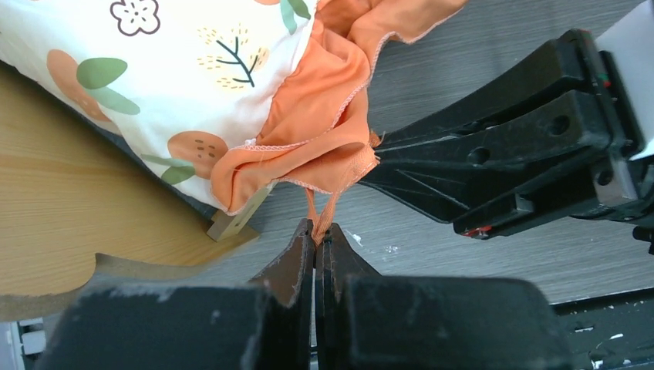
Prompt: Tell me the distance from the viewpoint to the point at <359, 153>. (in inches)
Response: Approximately 6.6 inches.

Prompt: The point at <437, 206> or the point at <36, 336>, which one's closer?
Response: The point at <437, 206>.

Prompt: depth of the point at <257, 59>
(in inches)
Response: Approximately 7.6 inches.

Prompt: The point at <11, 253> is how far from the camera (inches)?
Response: Approximately 3.9 inches.

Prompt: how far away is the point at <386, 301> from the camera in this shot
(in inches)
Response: Approximately 1.3 inches.

